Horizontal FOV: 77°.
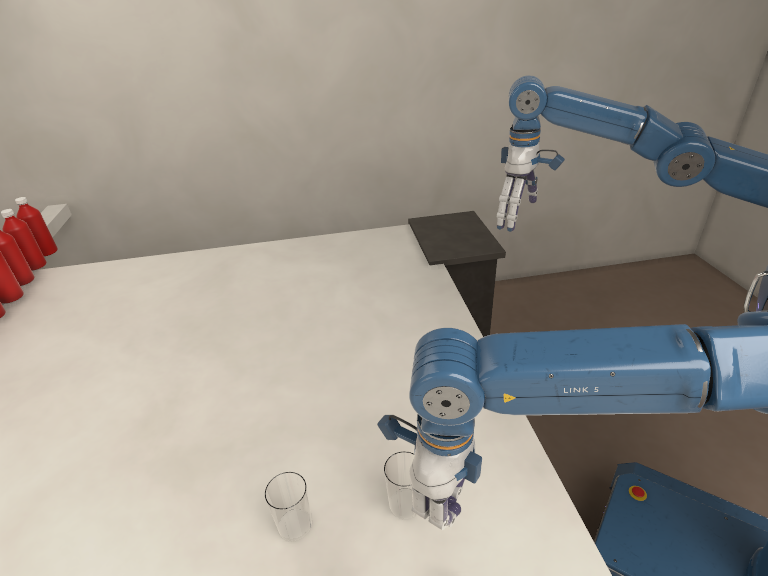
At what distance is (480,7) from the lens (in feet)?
6.63

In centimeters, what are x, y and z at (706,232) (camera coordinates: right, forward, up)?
(190.5, 286.1, 32.8)

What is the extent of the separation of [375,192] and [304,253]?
77.5 cm

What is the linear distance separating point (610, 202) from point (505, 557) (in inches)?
90.60

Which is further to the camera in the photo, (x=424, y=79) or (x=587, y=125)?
(x=424, y=79)

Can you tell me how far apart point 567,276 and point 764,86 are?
1301 millimetres

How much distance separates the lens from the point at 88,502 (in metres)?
0.96

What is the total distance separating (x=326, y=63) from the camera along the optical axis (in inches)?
80.19

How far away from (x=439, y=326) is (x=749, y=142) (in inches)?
88.37

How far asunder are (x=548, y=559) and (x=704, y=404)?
1.825 feet

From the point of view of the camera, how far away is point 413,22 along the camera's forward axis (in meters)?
2.01

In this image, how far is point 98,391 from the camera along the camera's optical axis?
121.6 centimetres

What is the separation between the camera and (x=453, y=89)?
7.171 feet

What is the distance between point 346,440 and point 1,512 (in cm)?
68.7

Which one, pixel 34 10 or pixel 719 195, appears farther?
pixel 719 195

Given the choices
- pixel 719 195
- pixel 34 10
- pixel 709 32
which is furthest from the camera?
pixel 719 195

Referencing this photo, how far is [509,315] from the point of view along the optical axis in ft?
8.38

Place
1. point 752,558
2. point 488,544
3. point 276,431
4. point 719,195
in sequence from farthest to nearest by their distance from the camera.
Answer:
point 719,195
point 752,558
point 276,431
point 488,544

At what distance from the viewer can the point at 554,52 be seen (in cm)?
217.3

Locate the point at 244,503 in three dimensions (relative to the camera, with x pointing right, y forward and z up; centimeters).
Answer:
(-27.2, 94.4, -42.0)

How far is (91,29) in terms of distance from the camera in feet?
6.01

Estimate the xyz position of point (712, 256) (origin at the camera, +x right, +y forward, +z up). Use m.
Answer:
(1.927, 2.842, 0.185)

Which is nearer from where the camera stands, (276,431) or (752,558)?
(276,431)
